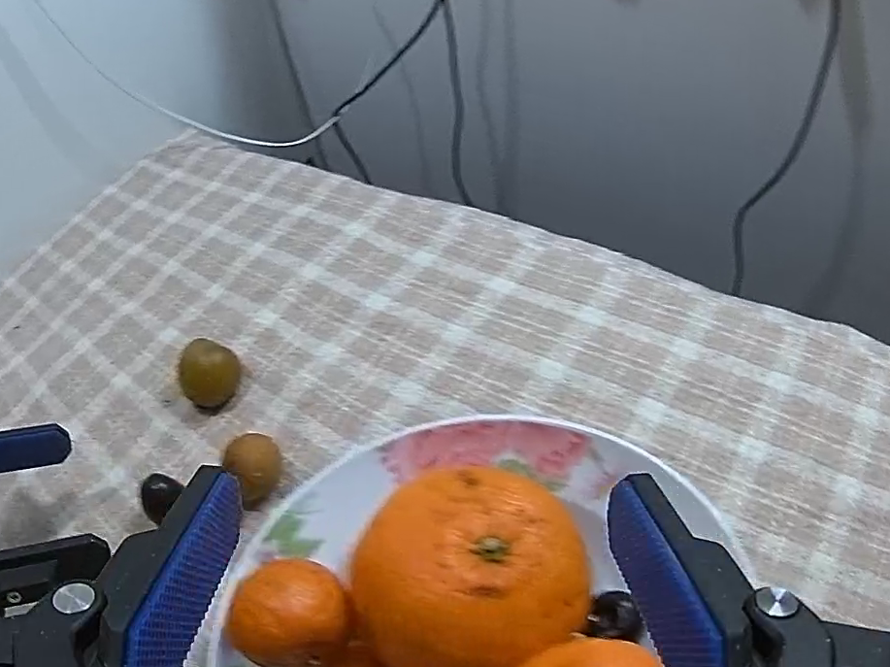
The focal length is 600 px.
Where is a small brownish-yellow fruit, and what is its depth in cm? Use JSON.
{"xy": [255, 461], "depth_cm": 23.3}
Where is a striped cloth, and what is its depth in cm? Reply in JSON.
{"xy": [880, 487], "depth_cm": 18.9}
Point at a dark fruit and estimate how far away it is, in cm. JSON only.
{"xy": [610, 618], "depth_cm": 17.0}
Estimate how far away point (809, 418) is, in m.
0.219
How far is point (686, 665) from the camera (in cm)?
7.2
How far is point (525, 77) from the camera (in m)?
0.435
